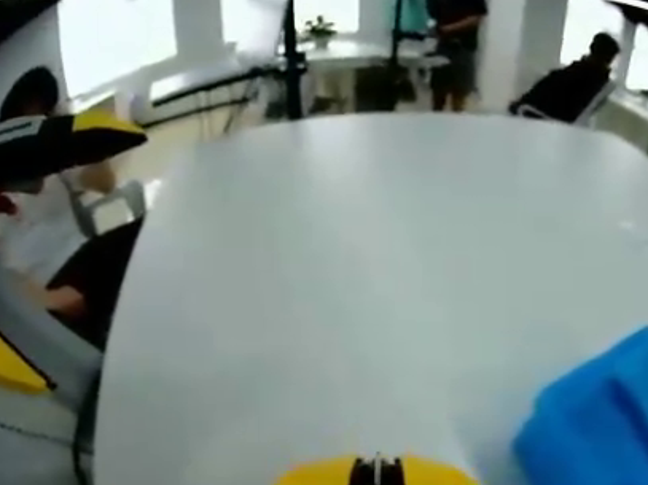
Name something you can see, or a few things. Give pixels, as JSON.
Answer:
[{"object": "container", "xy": [639, 484]}]

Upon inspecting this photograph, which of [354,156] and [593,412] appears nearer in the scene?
[593,412]

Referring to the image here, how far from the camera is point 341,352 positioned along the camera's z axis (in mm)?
215

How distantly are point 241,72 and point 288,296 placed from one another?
0.504 meters

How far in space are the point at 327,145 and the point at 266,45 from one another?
0.265m

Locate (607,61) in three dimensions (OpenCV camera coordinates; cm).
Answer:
(126.3, -95.2, 100.5)

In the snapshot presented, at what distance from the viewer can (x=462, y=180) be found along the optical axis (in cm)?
40.3

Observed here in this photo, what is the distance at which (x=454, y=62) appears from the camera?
82.63 inches

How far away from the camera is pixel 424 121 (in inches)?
23.78

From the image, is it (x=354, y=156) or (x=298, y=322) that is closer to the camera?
(x=298, y=322)

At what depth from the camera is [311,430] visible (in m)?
0.172

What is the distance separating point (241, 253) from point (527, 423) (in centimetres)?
26.5

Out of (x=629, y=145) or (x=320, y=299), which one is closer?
(x=320, y=299)

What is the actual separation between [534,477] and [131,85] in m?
4.724

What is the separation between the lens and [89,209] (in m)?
0.865

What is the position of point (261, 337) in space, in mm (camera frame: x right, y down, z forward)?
(-45, 66, 230)

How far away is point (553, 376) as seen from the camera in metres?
0.179

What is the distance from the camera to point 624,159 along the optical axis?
537 mm
